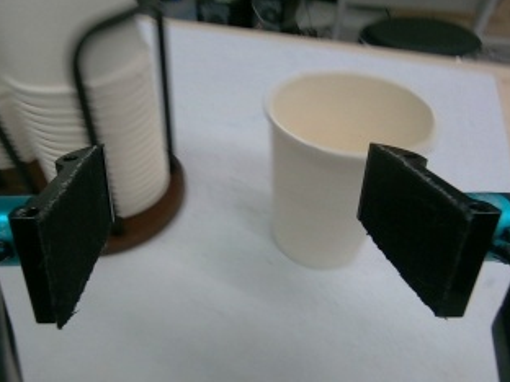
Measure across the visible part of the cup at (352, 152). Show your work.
True span ≈ 9.2 cm
Endpoints: (348, 74), (358, 249)
Apparent span = √((358 - 348)² + (249 - 74)²) = 175 px
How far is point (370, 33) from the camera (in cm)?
100.3
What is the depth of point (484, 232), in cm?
6.3
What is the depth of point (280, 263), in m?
0.205
